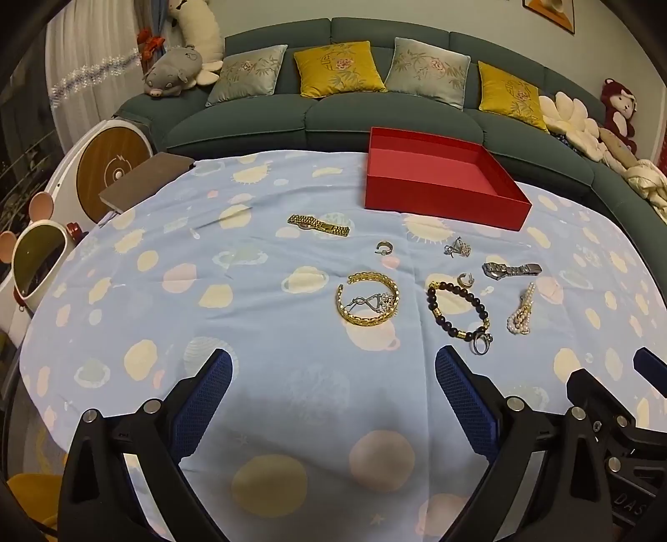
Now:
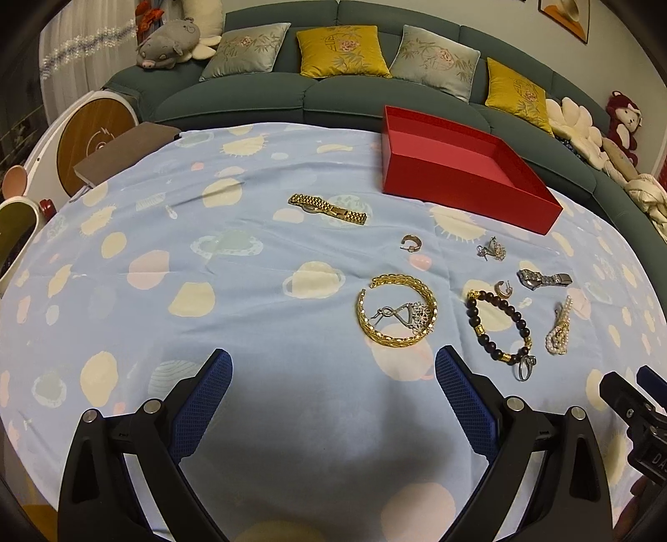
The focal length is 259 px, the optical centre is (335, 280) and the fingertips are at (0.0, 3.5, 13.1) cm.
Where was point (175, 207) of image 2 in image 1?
[197, 229]
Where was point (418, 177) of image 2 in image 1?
[393, 193]
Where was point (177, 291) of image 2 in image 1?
[204, 291]
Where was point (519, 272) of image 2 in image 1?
[484, 265]
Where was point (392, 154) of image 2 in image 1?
[369, 177]
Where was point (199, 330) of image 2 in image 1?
[221, 316]
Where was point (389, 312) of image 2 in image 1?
[361, 301]
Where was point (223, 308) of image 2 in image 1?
[238, 301]
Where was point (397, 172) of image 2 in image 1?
[375, 190]
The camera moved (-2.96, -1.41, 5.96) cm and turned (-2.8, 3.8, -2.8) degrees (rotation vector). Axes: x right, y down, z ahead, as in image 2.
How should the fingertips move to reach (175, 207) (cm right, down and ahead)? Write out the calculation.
Match in image 1: (197, 229)
Lens distortion: too large to triangulate
Depth by eye ≈ 23.3 cm
Right of the camera ≈ -17.3 cm
Down from the camera ≈ -7.9 cm
From the fingertips = (right, down, depth) - fingertips = (-17.3, -7.9, 23.3) - (0.0, 3.5, 13.1) = (-17.3, -11.4, 10.2) cm
Would the fingertips close on that exact spot? no
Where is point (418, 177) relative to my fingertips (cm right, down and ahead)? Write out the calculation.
Match in image 1: (393, 193)
Lens distortion: too large to triangulate
Depth by eye ≈ 24.3 cm
Right of the camera ≈ 8.6 cm
Down from the camera ≈ -10.6 cm
From the fingertips = (right, down, depth) - fingertips = (8.6, -10.6, 24.3) - (0.0, 3.5, 13.1) = (8.6, -14.1, 11.2) cm
Would the fingertips close on that exact spot? no
